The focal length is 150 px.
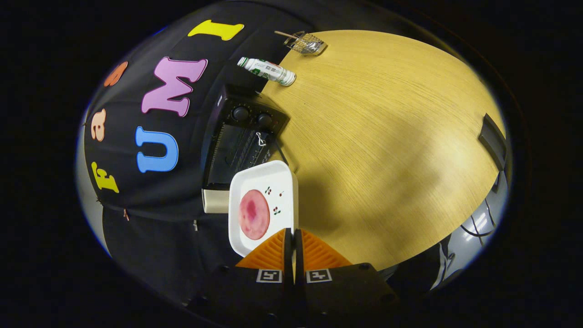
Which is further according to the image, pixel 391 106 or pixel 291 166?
pixel 291 166

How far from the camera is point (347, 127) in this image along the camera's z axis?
0.26m

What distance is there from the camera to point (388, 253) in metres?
0.17

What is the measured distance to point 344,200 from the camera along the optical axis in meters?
0.26

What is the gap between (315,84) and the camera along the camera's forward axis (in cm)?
33.0

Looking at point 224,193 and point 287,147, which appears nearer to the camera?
point 287,147

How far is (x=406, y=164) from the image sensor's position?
175mm

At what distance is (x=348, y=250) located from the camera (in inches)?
9.19

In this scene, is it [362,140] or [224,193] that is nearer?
[362,140]

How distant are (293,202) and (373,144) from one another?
172 millimetres

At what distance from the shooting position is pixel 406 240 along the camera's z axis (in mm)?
156

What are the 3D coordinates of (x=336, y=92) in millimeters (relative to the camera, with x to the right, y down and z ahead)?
(91, -197, 279)

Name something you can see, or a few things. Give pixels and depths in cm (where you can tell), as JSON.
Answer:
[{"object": "woody tabletop", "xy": [387, 136], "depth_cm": 20.0}, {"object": "square white plate", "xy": [262, 180]}, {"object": "boxy black toaster oven", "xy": [241, 136]}]

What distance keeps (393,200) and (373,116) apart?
16.3 cm

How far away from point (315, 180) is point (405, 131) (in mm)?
210

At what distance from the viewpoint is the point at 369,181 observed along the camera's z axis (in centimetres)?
22.4

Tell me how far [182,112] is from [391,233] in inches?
36.43

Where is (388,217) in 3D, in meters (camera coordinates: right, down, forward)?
(0.145, 0.085, 0.189)
